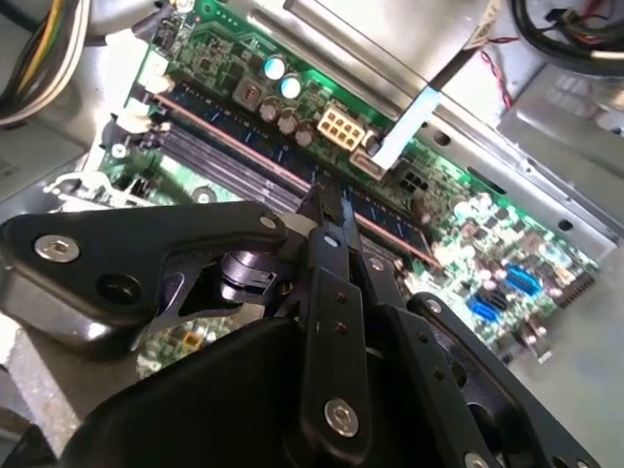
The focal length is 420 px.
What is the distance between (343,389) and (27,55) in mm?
190

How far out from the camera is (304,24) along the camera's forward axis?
0.180 meters

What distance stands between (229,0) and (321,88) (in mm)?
52

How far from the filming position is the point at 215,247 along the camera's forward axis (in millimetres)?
96

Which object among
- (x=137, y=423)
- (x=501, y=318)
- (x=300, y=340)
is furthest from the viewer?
(x=501, y=318)

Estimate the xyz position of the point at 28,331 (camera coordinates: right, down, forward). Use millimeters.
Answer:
(-43, 15, 64)

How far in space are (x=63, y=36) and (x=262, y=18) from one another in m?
0.083

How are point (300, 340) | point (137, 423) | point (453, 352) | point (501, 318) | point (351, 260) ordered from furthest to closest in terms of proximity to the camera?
1. point (501, 318)
2. point (351, 260)
3. point (453, 352)
4. point (300, 340)
5. point (137, 423)

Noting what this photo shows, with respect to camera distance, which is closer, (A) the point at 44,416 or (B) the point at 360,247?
(A) the point at 44,416

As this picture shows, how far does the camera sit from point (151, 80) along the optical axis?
0.165m

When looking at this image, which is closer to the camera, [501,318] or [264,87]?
[264,87]

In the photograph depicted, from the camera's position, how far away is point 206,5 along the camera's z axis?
0.549 ft

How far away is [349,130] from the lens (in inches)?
7.04

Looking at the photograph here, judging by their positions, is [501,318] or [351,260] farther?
[501,318]

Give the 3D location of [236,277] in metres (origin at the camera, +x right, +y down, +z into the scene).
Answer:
(-0.019, 0.011, 0.106)

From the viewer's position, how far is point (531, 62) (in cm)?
18.9

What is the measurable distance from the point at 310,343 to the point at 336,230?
0.063 m

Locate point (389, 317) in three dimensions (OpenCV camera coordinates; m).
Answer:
(0.018, 0.019, 0.097)

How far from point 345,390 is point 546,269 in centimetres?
19.2

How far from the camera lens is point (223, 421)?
0.061 m

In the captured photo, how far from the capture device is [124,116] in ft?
0.568

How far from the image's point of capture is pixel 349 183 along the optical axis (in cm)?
19.3
